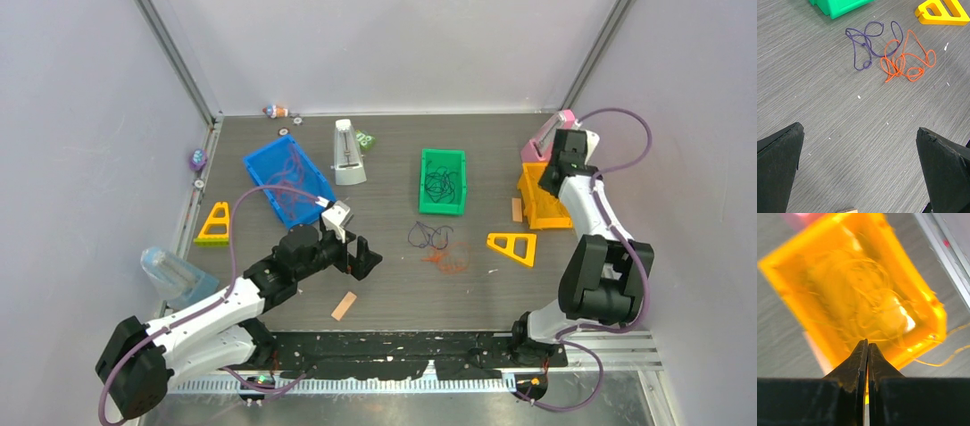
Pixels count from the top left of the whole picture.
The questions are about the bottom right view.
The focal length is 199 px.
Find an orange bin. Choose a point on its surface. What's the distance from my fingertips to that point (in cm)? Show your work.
Where the fingertips would meet: pixel (867, 346), depth ≈ 14.9 cm
Orange bin: pixel (925, 311), depth ≈ 21.1 cm
Forward = object depth - fingertip depth = 21.1 - 14.9 = 6.2 cm
Right of the fingertips ≈ 6.1 cm
Down from the fingertips ≈ -3.0 cm
Total distance = √(forward² + right² + down²) = √(6.2² + 6.1² + (-3.0)²) = 9.2 cm
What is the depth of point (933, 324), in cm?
21.3
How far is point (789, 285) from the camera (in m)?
0.195
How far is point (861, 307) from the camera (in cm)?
26.1
